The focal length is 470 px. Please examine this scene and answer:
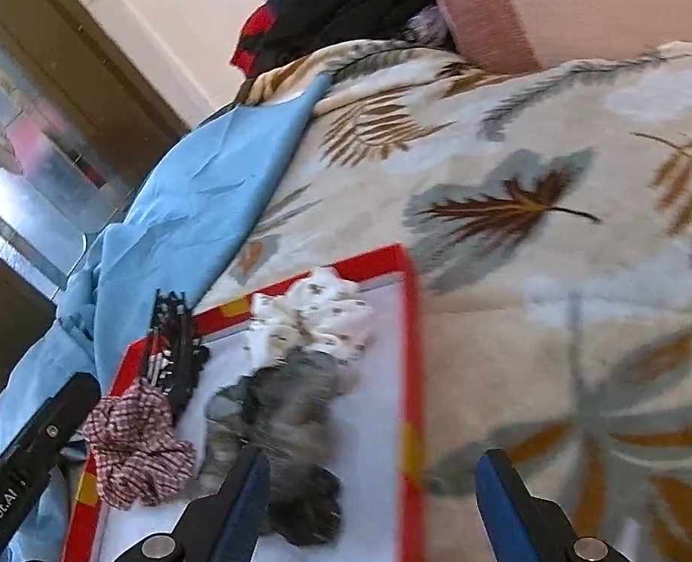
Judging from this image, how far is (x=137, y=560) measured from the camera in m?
0.065

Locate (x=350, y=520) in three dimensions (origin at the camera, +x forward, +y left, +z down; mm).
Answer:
(201, -1, 114)

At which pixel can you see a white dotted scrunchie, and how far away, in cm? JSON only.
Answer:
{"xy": [315, 318], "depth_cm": 27.0}

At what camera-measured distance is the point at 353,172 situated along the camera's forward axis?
1.446 ft

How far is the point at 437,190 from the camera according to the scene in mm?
355

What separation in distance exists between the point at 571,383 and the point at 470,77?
40.7 centimetres

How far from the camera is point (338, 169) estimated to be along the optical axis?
0.462 m

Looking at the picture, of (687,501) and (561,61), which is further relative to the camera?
(561,61)

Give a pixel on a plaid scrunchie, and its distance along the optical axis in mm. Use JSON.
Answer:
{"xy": [142, 457], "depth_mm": 265}

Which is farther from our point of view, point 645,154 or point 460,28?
point 460,28

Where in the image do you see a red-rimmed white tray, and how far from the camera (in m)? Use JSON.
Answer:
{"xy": [413, 389], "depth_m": 0.218}

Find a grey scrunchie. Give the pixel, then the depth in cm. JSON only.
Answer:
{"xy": [289, 412], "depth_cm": 18.1}

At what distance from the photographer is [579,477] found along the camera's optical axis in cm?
16.5

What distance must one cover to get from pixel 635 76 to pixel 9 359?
46.51 inches

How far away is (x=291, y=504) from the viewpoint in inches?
6.71

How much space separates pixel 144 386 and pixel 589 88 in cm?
43.3

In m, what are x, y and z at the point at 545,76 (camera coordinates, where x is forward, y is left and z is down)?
(0.414, -0.199, -0.217)

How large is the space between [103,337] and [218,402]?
26.5 cm

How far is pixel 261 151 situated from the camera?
557 millimetres

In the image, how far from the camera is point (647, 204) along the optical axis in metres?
0.236
